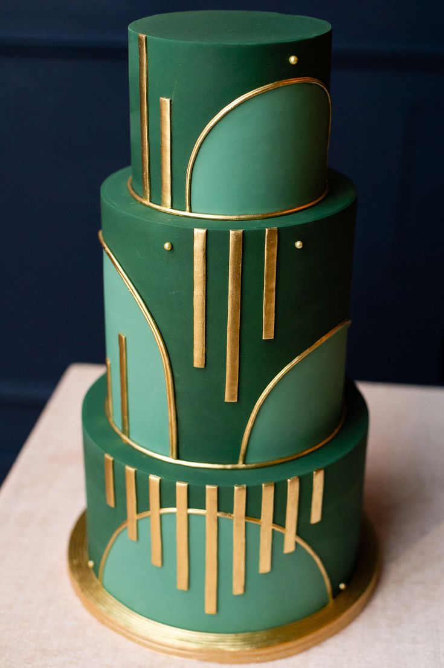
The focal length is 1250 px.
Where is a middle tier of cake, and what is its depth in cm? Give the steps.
Pixel: (226, 328)
Edge pixels: (222, 466), (230, 222)
Span in the image = sqrt((230 - 222)**2 + (466 - 222)**2) = 244 px
Physical span ~ 19.6 cm
Depth = focal length * physical span / span in the image = 1250 * 19.6 / 244 = 100.4 cm
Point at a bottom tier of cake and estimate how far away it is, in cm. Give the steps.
Pixel: (223, 538)
Edge pixels: (74, 538), (370, 543)
Span in the image = sqrt((370 - 74)**2 + (543 - 538)**2) = 296 px
Physical span ~ 25.3 cm
Depth = focal length * physical span / span in the image = 1250 * 25.3 / 296 = 106.8 cm
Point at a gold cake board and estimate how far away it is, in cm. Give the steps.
Pixel: (226, 641)
Edge pixels: (89, 611), (356, 614)
Span in the image = sqrt((356 - 89)**2 + (614 - 611)**2) = 267 px
Physical span ~ 23.2 cm
Depth = focal length * physical span / span in the image = 1250 * 23.2 / 267 = 108.6 cm
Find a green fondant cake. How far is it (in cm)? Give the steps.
Pixel: (224, 352)
Edge pixels: (224, 656), (229, 11)
Span in the image = sqrt((229 - 224)**2 + (656 - 11)**2) = 645 px
Physical span ~ 52.2 cm
Depth = focal length * physical span / span in the image = 1250 * 52.2 / 645 = 101.2 cm
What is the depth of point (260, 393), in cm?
100.9
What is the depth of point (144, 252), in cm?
98.0
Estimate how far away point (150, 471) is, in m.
1.035
